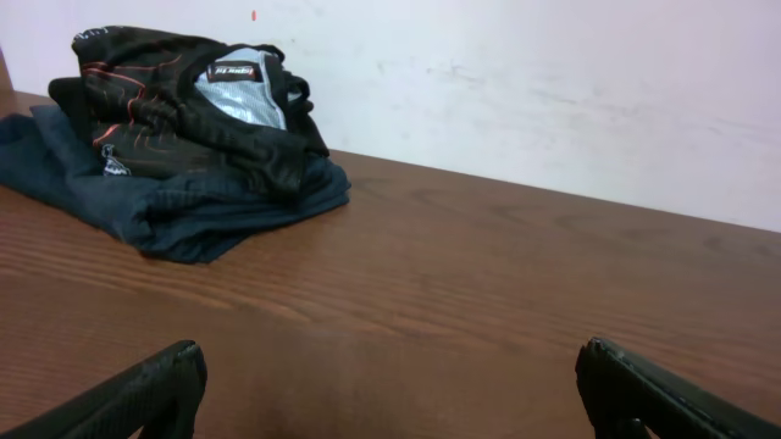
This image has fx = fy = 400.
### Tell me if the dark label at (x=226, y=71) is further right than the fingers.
no

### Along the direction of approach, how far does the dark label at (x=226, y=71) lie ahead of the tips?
~35 cm

